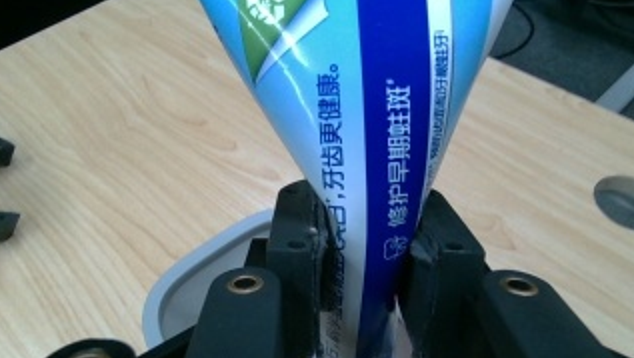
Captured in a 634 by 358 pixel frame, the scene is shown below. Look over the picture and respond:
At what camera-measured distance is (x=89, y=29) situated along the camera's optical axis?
0.47 m

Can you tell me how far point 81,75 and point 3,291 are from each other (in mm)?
225

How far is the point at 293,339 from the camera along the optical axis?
7.8 centimetres

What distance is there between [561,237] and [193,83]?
1.079 feet

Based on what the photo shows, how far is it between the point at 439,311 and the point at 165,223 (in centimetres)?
27.1

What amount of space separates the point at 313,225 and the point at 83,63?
0.44 meters

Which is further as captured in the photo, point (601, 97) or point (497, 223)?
point (601, 97)

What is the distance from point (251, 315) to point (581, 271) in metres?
0.28

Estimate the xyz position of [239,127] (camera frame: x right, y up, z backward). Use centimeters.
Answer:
(-6.5, 4.3, -36.9)

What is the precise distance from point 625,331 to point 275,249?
267mm

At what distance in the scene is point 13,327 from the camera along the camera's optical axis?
26.6 centimetres

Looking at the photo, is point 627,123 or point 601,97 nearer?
point 627,123

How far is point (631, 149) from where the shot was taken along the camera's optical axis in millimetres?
334

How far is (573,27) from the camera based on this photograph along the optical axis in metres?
1.51

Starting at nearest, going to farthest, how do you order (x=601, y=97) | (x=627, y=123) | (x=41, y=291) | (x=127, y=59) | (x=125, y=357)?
(x=125, y=357) → (x=41, y=291) → (x=627, y=123) → (x=127, y=59) → (x=601, y=97)

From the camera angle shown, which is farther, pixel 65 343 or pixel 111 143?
pixel 111 143

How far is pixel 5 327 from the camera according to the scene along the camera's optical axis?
266mm

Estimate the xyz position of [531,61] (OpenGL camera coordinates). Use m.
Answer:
(0.690, 0.379, -1.409)

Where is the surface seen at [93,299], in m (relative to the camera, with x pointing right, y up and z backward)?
(-0.145, -0.078, -0.277)

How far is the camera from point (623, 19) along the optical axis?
1.52 metres

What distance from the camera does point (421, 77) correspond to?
71 mm

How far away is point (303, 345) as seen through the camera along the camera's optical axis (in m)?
0.08

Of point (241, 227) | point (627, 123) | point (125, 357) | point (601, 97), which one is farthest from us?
point (601, 97)
